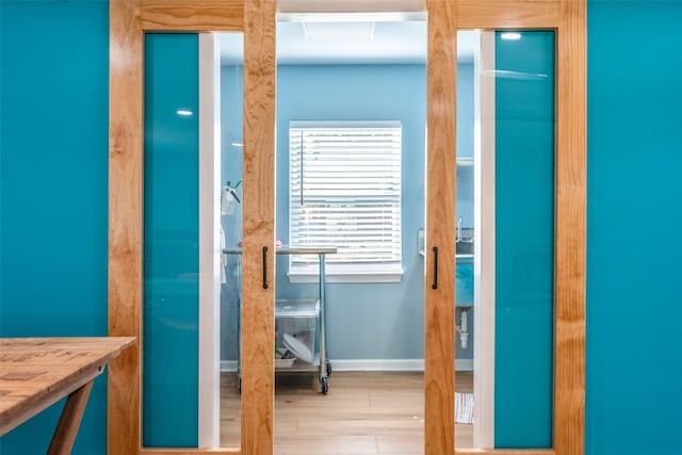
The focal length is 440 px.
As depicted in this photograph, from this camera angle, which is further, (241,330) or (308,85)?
(308,85)

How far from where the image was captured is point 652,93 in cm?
190

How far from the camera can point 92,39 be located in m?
1.91

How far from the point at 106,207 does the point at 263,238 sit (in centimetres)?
70

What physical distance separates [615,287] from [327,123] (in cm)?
253

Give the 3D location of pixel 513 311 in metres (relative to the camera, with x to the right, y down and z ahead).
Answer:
(0.74, 0.36, 1.91)

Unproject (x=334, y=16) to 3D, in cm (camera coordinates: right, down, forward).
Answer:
(-3, -92, 194)

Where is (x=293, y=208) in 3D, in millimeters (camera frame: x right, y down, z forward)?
(-406, -164, 3793)

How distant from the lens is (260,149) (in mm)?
1873

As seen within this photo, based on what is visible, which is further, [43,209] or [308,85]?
[308,85]

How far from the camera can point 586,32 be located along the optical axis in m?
1.87

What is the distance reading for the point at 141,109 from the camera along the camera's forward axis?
1.89 meters

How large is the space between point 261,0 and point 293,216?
2106 mm

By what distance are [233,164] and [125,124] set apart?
0.48 metres

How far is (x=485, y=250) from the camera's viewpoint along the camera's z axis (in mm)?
1917

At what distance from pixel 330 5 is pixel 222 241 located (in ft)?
3.66

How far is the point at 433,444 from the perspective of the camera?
186cm

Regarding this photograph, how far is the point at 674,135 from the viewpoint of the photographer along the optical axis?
1.90 meters

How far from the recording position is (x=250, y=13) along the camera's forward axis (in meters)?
1.87

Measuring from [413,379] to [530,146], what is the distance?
2.21 metres
